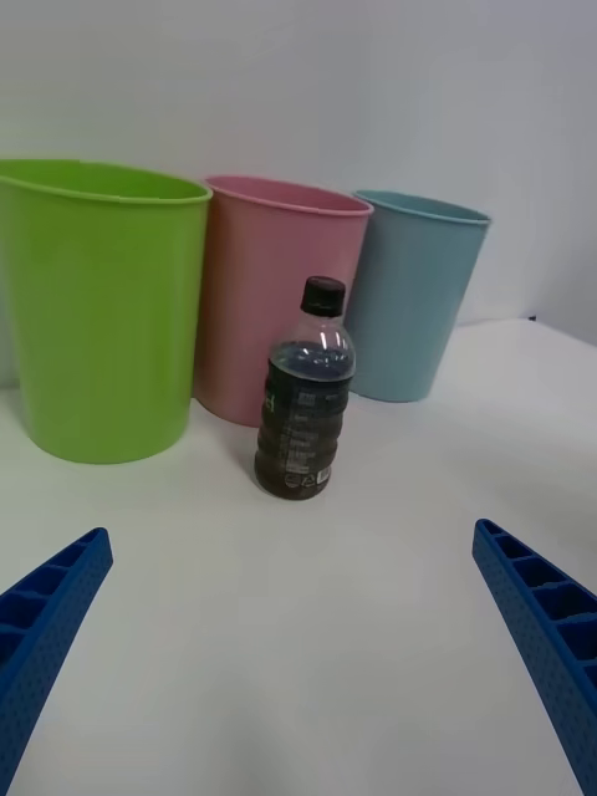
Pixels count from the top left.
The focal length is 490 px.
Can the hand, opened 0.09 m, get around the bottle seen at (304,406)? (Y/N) Y.
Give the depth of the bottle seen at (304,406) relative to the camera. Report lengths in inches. Somewhere near 14.6 in.
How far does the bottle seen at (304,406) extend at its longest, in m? It measures roughly 0.185 m.
